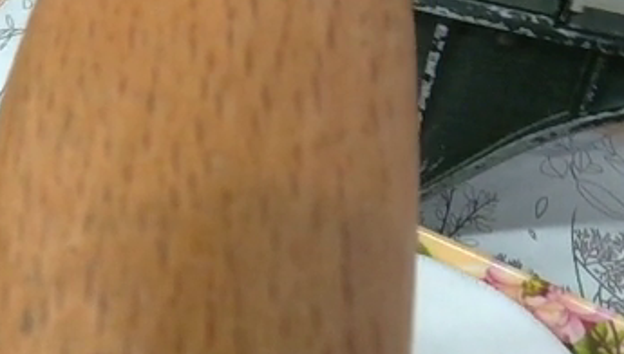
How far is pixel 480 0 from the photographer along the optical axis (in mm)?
199

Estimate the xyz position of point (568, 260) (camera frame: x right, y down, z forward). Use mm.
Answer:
(79, 27, 259)

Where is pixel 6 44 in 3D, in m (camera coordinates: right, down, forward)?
(-0.123, -0.054, 0.305)

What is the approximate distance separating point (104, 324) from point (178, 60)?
22mm

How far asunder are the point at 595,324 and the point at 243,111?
19.4 centimetres

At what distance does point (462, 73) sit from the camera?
0.218 m

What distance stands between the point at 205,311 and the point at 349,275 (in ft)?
0.042

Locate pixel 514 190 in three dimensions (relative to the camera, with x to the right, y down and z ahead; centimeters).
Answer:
(6.6, 0.5, 27.4)

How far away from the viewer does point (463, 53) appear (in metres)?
0.216

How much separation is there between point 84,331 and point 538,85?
0.589 feet

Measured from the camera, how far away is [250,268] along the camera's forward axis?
2.32 inches

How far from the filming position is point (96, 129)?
0.061 m

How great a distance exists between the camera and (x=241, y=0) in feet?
0.216

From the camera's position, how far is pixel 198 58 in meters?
0.063

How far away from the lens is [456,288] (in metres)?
0.235

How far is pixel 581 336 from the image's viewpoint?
23.3 centimetres
